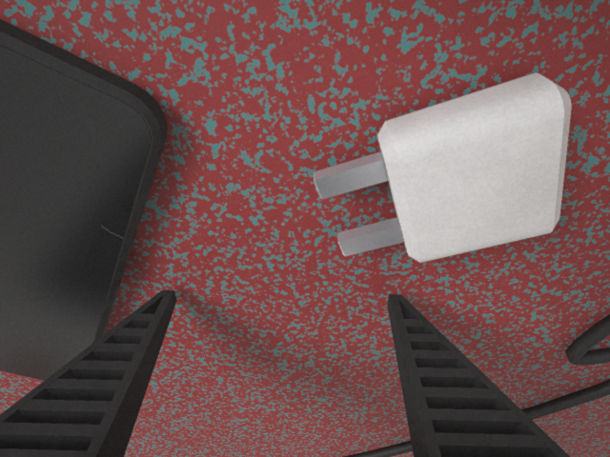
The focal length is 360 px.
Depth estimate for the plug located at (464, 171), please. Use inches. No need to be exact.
Approximately 3 in

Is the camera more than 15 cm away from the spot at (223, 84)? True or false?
False

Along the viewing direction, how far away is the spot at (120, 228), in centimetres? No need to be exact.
Approximately 11 cm

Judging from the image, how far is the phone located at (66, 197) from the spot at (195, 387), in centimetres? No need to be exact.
Approximately 12 cm

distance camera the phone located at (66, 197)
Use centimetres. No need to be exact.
Approximately 10 cm

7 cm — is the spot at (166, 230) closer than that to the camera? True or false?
False

